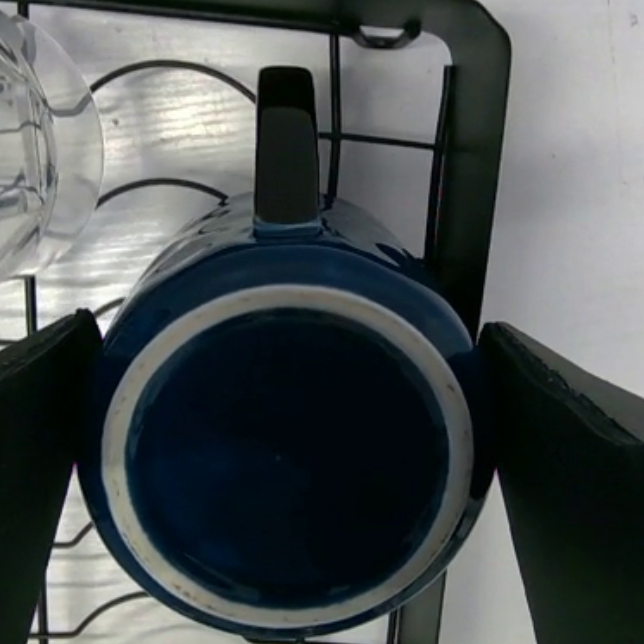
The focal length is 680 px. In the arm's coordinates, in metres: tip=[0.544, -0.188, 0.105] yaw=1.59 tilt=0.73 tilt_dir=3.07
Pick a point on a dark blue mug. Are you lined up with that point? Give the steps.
Dark blue mug: pixel (289, 465)
Spot straight below the gripper: (288, 333)
Error right in the image ~ 0.000 m
Error up in the image ~ -0.020 m
Image right, in the arm's axes = (cos(yaw), sin(yaw)) = (cos(1.59), sin(1.59)) = (-0.019, 1.000)
Image up, in the arm's axes = (-sin(yaw), cos(yaw)) = (-1.000, -0.019)
Move = error right * image right + error up * image up = 0.000 * (-0.019, 1.000) + (-0.020) * (-1.000, -0.019) = (0.020, 0.000) m
Target = tip + move = (0.544, -0.188) + (0.020, 0.000) = (0.564, -0.188) m
Length of the move = sqrt(0.020**2 + 0.000**2) = 0.02000 m
Lined up (within 0.02 m)? 0.02000 >= 0.02, so no
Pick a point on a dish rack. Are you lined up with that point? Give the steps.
Dish rack: pixel (170, 40)
Spot straight below the gripper: (288, 333)
Error right in the image ~ -0.033 m
Error up in the image ~ 0.071 m
Image right, in the arm's axes = (cos(yaw), sin(yaw)) = (cos(1.59), sin(1.59)) = (-0.019, 1.000)
Image up, in the arm's axes = (-sin(yaw), cos(yaw)) = (-1.000, -0.019)
Move = error right * image right + error up * image up = -0.033 * (-0.019, 1.000) + 0.071 * (-1.000, -0.019) = (-0.070, -0.034) m
Target = tip + move = (0.544, -0.188) + (-0.070, -0.034) = (0.474, -0.222) m
Length of the move = sqrt((-0.070)**2 + (-0.034)**2) = 0.078 m
Lined up (within 0.02 m)? 0.078 >= 0.02, so no
